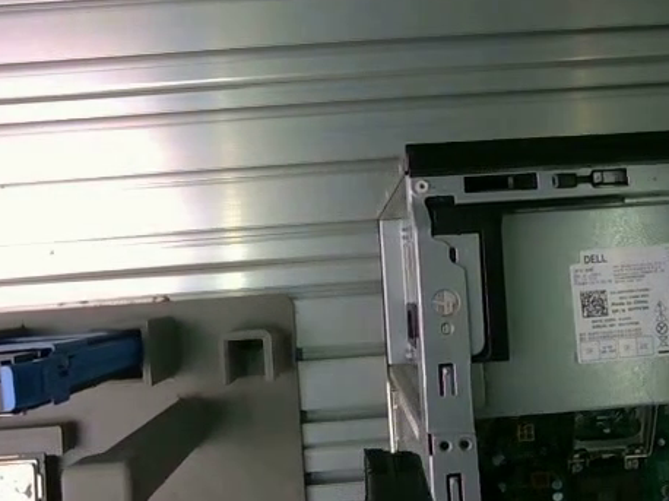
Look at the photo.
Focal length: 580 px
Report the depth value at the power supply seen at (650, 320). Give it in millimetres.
213
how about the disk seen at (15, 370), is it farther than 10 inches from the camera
no
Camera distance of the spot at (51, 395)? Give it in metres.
0.235
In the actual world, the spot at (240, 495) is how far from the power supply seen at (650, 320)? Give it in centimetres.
26.6
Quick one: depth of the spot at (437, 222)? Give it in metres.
0.204
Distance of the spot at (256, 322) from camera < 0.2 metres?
no
